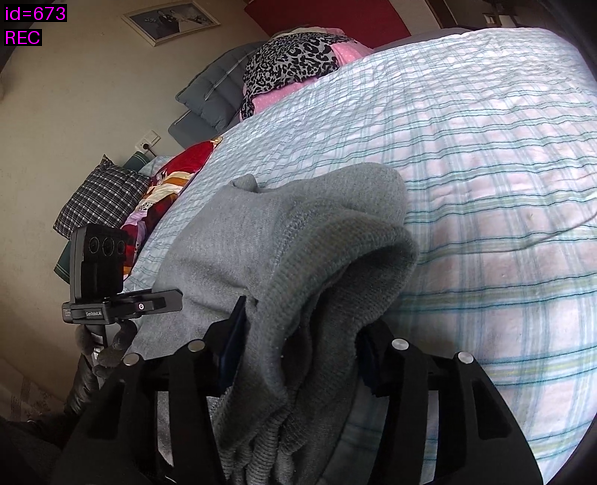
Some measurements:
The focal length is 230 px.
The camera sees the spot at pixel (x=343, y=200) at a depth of 14.1 cm.
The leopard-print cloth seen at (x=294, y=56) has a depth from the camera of 77.1 cm.
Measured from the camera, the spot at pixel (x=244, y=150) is 57.9 cm away.
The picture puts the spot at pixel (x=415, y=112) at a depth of 22.2 cm.
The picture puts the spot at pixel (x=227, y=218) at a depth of 16.1 cm.
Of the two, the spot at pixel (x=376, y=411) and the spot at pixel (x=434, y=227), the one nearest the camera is the spot at pixel (x=376, y=411).
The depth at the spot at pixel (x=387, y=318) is 10.5 cm.
